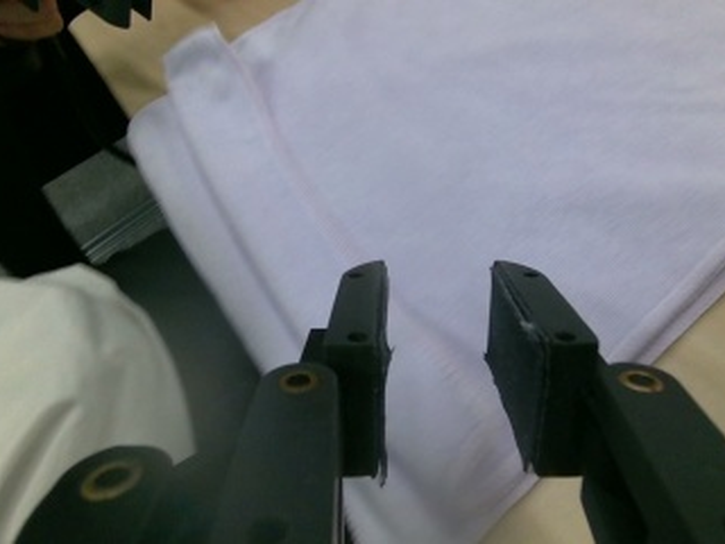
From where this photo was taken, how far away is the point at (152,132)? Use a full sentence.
Measured from the camera, the point at (152,132) is 13.5 inches away.
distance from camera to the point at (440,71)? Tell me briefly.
The point at (440,71) is at a depth of 11.4 inches.
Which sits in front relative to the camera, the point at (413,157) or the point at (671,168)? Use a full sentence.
Between the point at (413,157) and the point at (671,168), the one more in the foreground is the point at (671,168).
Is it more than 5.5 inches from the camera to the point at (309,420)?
no
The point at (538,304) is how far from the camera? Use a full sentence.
The point at (538,304) appears at a camera distance of 3.3 inches.
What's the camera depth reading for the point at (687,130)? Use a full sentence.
The photo places the point at (687,130) at a depth of 8.2 inches.
